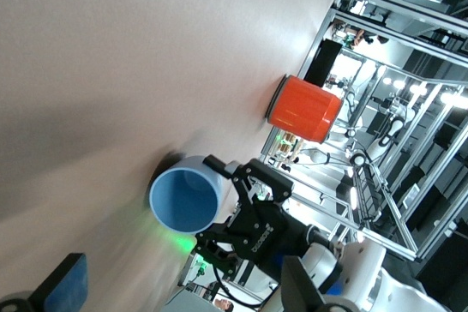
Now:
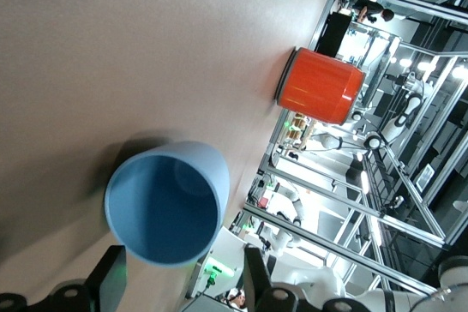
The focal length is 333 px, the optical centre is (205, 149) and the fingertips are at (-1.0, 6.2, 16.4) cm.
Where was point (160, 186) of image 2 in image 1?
[176, 186]
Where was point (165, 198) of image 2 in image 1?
[181, 191]
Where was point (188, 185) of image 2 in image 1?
[195, 184]
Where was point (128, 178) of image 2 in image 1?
[160, 184]
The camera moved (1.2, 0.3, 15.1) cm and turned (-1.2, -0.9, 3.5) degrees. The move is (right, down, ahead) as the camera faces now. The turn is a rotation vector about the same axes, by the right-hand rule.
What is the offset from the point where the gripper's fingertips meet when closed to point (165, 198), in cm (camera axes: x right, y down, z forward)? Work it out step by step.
Same point in image 1: (181, 191)
Lens distortion: small
Corrected for the turn = (181, 191) rotated by (1.2, 0.9, -3.5) degrees = (189, 185)
Shift in x = 189 - 165 = 24 px
Pixels from centre = 189 - 205 = -16 px
Depth = (focal length * move right - pixels from centre * move ahead) / shift = (333 * 1.2 - (-16) * 15.1) / 24 = (399.6 - (-241.6)) / 24 = 641.2 / 24 = 26.7 cm
Right of the camera = (x - centre x) * depth / focal length = (165 - 205) * 26.7 / 333 = -3.2 cm
Down from the camera = (y - centre y) * depth / focal length = (198 - 149) * 26.7 / 333 = 3.9 cm
Offset = (right, down, depth) - fingertips = (-3.2, 3.9, 26.7) - (-1.0, 6.2, 16.4) = (-2.2, -2.3, 10.3) cm
Is that point where the fingertips would close? no
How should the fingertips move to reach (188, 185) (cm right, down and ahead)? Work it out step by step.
Same point in image 1: (195, 184)
Lens distortion: small, but the point shifts too little to triangulate reliably
Depth by eye ~ 28.4 cm
Right of the camera = (x - centre x) * depth / focal length = (188 - 205) * 28.4 / 333 = -1.4 cm
Down from the camera = (y - centre y) * depth / focal length = (185 - 149) * 28.4 / 333 = 3.1 cm
Offset = (right, down, depth) - fingertips = (-1.4, 3.1, 28.4) - (-1.0, 6.2, 16.4) = (-0.4, -3.1, 12.0) cm
Is that point where the fingertips would close? no
